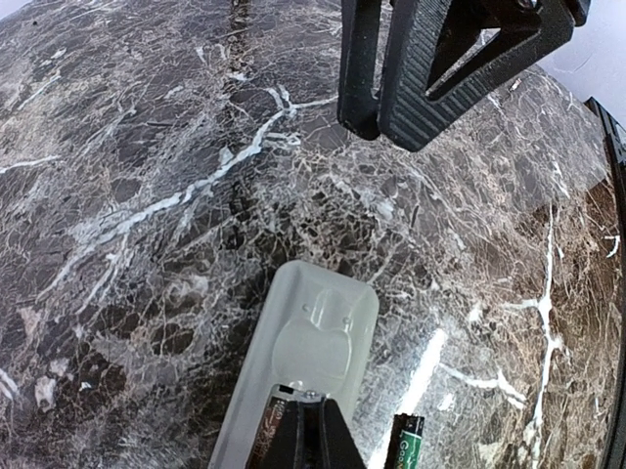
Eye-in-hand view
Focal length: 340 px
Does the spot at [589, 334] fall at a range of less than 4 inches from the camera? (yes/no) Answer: no
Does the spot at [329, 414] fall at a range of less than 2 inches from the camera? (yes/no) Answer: no
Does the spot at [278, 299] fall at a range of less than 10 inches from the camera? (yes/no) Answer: yes
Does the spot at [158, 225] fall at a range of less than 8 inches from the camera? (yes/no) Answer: yes
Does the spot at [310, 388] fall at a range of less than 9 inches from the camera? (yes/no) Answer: yes
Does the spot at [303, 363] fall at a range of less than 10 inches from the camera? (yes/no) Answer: yes
